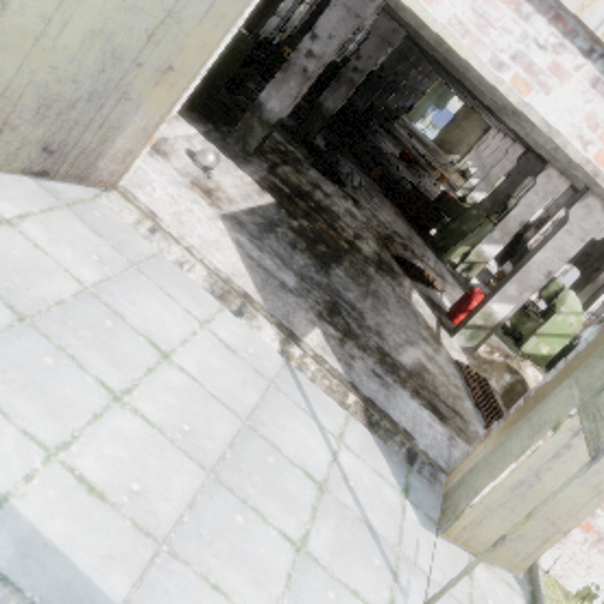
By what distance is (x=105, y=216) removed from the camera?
831cm

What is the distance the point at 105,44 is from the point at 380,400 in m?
5.36

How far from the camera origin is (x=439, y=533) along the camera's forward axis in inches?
308

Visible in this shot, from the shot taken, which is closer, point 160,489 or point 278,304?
point 160,489

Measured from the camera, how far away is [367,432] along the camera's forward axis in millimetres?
8543

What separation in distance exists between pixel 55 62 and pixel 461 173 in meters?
36.3

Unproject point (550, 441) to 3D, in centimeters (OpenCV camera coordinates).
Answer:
(256, 142, 694)

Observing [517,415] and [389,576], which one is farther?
[517,415]

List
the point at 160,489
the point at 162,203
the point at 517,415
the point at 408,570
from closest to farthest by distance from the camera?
the point at 160,489, the point at 408,570, the point at 517,415, the point at 162,203

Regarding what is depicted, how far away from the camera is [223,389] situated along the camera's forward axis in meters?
7.17

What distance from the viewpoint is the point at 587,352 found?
7.75 metres

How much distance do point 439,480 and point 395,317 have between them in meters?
4.29

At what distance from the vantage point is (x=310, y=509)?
6.58 meters

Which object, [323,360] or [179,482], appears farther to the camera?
[323,360]

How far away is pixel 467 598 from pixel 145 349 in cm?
416

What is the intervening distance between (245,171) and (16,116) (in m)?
6.50

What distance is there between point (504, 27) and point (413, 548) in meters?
5.61

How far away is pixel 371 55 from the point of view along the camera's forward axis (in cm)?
1849

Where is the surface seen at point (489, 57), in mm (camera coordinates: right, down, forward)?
(2070, -2663, 7390)

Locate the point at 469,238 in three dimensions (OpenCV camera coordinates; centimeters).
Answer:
(474, -177, 1899)

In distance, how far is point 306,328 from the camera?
31.0 feet

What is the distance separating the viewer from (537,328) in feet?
54.9

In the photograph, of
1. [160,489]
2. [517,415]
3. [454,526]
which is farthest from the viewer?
[517,415]
